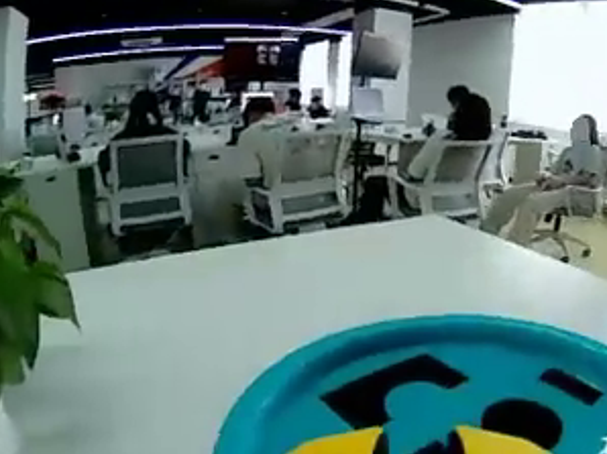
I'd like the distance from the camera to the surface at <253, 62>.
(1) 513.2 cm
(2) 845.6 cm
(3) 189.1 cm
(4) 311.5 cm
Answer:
(4)
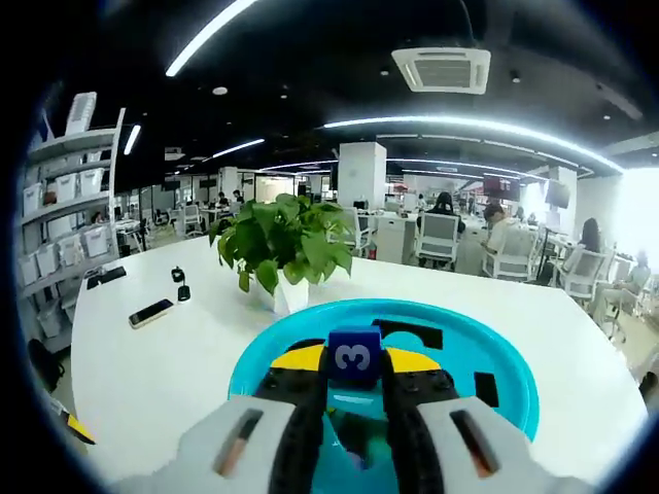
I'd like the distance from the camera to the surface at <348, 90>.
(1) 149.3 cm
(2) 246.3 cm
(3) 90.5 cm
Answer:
(2)
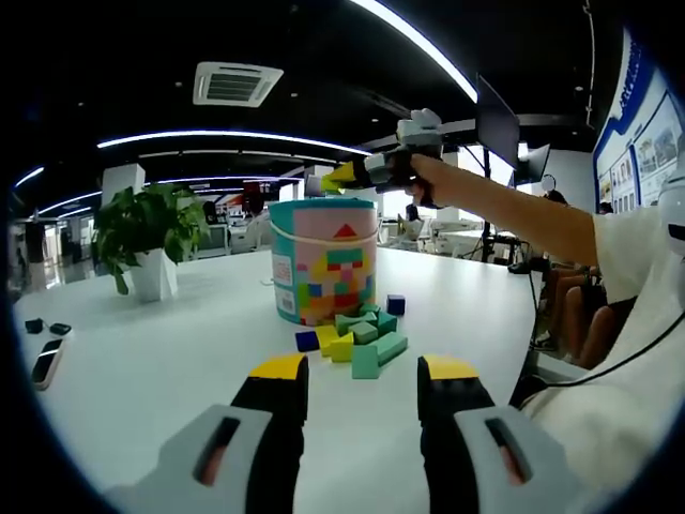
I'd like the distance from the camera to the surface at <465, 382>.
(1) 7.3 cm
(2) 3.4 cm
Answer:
(1)
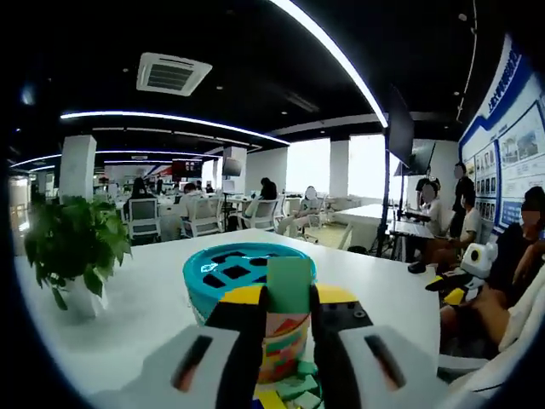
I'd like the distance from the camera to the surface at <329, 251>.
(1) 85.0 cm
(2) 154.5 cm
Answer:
(1)
